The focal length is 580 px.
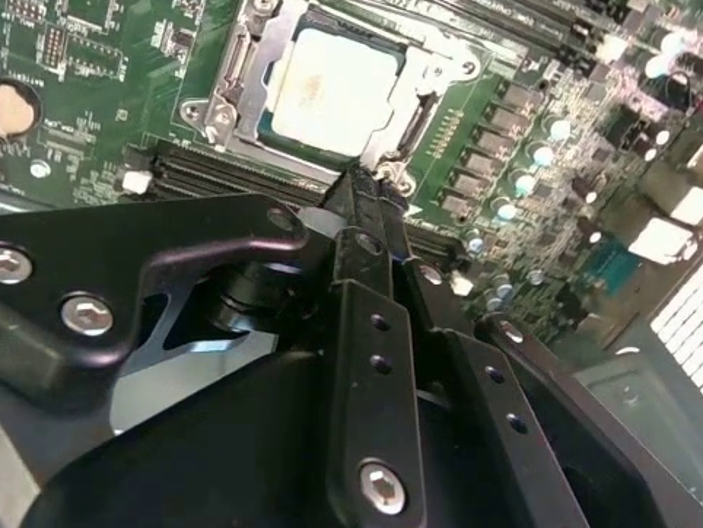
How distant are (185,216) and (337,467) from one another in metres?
0.050

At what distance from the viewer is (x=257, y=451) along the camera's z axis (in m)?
0.069

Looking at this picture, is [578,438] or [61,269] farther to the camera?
[578,438]

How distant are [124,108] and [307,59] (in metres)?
0.075

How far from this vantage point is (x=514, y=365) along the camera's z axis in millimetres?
112

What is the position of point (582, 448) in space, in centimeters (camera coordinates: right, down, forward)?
(3.9, 3.1, 10.0)

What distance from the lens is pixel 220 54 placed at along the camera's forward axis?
211 millimetres

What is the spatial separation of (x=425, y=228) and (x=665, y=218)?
9.8cm

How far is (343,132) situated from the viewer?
22.5cm

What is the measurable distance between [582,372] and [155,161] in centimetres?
20.1

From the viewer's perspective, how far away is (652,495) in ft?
0.293

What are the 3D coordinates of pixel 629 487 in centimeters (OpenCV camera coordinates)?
(4.3, 3.4, 9.2)

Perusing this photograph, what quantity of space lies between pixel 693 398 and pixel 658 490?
0.163 metres

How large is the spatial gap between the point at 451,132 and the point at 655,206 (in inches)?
3.58

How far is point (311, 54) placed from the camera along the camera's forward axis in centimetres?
20.6

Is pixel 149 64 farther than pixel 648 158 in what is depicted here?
No

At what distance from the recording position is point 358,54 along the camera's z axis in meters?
0.208

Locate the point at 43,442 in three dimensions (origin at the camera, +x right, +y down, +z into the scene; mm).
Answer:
(-34, 20, 63)

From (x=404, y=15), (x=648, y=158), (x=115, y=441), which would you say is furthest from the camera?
(x=648, y=158)

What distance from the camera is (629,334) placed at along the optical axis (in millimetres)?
266

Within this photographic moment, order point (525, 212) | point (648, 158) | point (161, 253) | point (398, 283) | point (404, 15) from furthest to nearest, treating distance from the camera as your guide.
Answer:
1. point (525, 212)
2. point (648, 158)
3. point (404, 15)
4. point (398, 283)
5. point (161, 253)

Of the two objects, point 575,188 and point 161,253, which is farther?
point 575,188

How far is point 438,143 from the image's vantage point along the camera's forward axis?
240 mm
